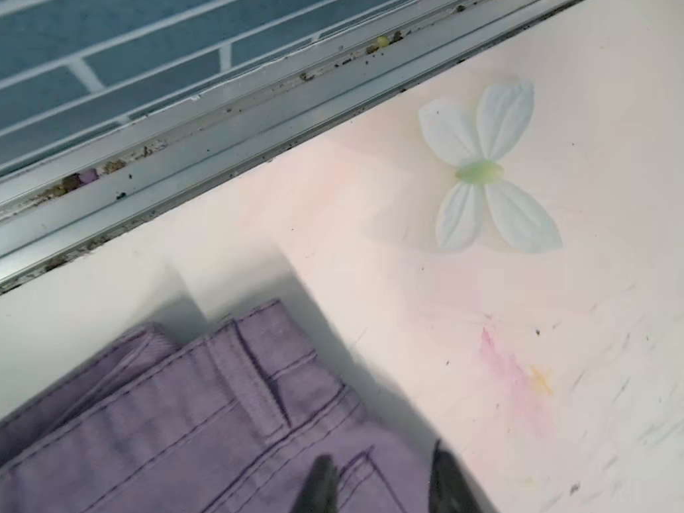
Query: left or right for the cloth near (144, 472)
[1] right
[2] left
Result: 2
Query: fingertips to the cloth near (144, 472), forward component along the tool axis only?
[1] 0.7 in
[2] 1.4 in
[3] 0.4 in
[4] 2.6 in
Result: 4
